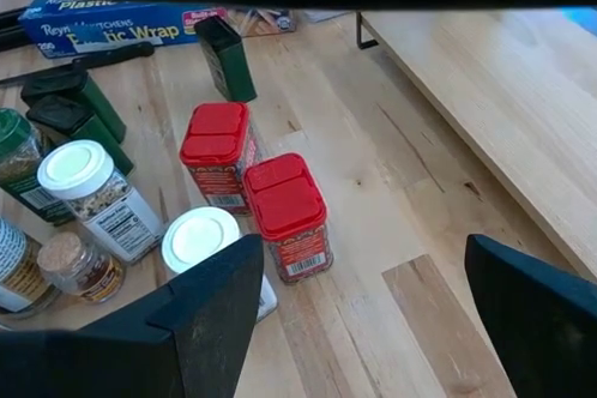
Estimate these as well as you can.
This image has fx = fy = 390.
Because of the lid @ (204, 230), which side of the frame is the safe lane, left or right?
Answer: right
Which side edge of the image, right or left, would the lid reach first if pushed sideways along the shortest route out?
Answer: left
